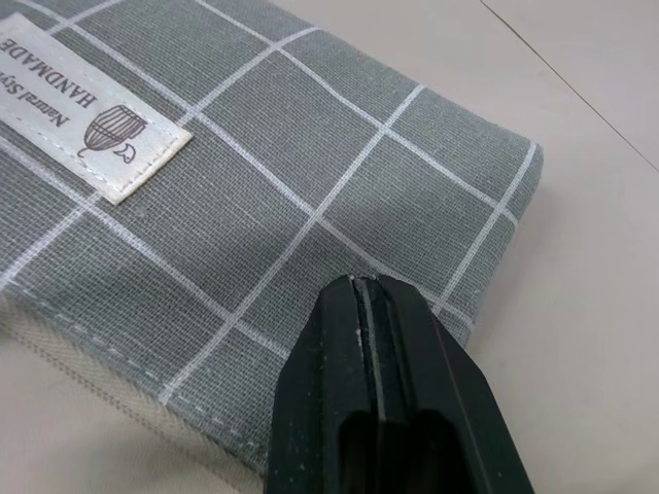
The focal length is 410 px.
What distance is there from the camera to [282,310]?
8.9cm

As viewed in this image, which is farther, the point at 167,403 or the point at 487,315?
the point at 487,315

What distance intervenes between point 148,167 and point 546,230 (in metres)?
0.119

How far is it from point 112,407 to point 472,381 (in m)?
0.070

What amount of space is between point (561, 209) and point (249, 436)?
121 millimetres

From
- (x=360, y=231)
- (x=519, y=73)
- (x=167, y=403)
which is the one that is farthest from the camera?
(x=519, y=73)

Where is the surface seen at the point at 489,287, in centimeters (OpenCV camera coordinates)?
(4.8, 1.2, 11.8)

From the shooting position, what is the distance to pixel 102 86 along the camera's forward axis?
0.100 m

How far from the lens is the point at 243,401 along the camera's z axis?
80mm

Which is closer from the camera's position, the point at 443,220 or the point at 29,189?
the point at 29,189

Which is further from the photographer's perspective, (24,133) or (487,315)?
(487,315)

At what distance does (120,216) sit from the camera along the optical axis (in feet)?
0.286

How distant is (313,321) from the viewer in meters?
0.079

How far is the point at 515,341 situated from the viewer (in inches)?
4.39

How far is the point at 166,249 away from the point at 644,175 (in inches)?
6.84

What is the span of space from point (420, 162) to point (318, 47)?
0.160 feet

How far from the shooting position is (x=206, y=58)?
0.112m

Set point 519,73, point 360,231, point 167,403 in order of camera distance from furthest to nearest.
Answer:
point 519,73, point 360,231, point 167,403

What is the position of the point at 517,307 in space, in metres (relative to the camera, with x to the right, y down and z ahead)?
(0.056, 0.017, 0.117)

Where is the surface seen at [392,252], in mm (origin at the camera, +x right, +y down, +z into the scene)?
(17, 1, 103)

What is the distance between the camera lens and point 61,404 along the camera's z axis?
0.081 metres

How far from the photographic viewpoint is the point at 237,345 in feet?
0.274

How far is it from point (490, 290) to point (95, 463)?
106mm
